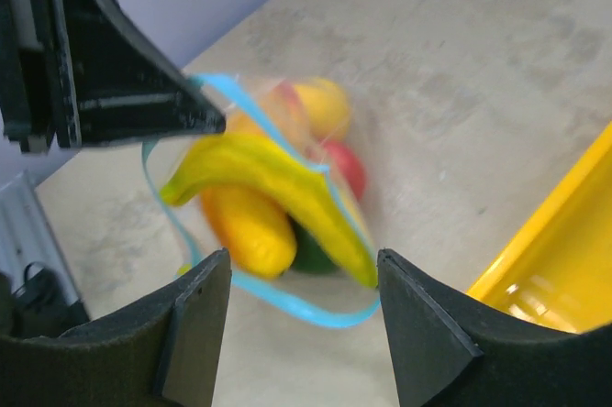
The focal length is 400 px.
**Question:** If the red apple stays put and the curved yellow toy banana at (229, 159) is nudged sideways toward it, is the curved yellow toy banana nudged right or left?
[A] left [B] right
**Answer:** B

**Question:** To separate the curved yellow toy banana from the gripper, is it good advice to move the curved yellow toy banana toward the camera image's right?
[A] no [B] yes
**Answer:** A

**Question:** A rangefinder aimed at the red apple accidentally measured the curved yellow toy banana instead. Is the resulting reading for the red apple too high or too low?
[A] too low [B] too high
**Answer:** A

